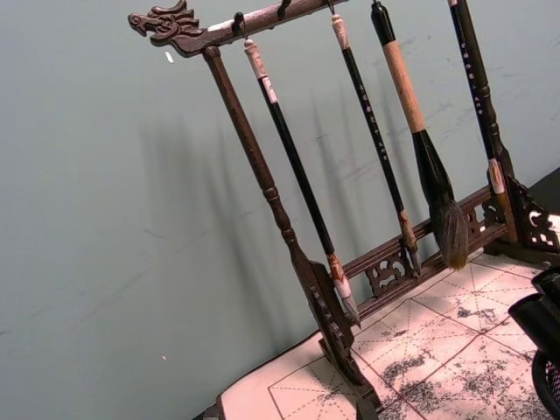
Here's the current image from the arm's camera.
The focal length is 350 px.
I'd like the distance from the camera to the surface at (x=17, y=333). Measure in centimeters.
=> 33.9 cm
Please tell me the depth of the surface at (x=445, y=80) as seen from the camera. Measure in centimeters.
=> 44.4 cm
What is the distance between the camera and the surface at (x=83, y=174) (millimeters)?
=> 345 mm
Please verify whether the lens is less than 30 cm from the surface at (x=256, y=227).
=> no
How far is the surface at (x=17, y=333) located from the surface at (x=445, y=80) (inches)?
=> 22.3 in
